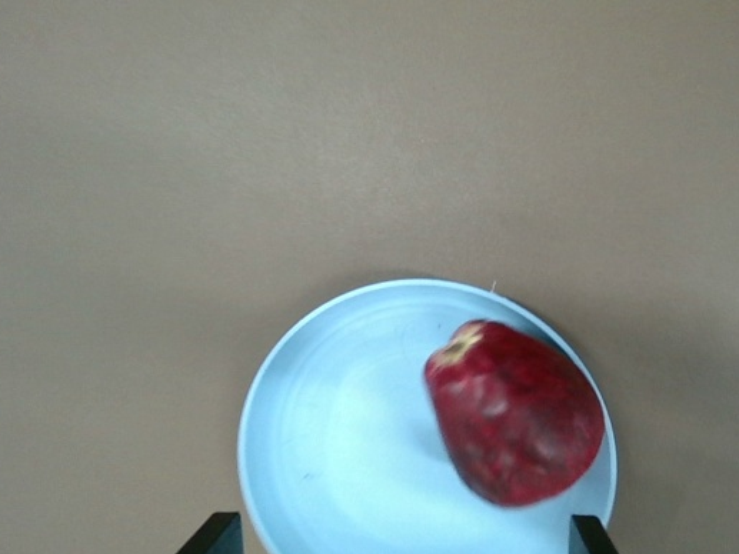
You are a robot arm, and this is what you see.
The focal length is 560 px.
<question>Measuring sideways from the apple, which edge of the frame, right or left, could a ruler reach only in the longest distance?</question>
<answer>left</answer>
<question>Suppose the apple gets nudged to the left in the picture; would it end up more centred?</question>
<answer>yes</answer>
